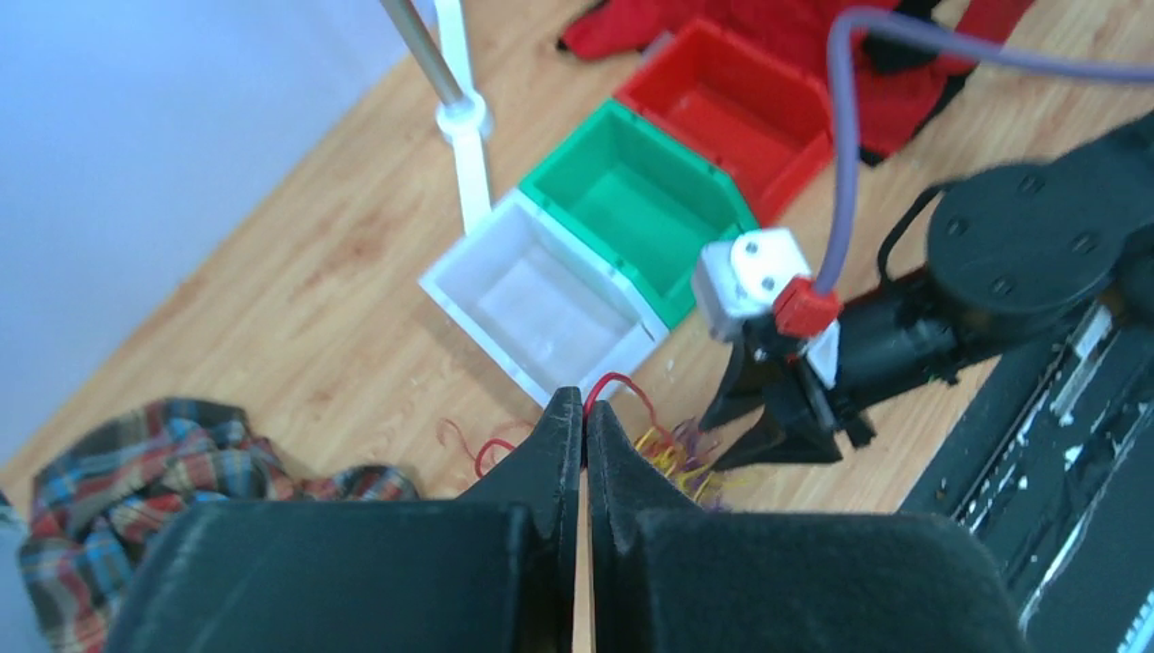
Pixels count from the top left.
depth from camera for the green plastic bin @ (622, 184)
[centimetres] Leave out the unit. 59.0
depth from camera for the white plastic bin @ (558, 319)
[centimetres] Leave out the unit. 55.6
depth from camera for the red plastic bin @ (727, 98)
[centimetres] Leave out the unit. 59.4
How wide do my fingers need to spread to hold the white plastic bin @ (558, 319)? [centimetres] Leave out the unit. 11.7
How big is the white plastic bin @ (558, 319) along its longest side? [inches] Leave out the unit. 6.7
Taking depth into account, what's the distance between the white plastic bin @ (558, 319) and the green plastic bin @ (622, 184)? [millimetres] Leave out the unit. 154
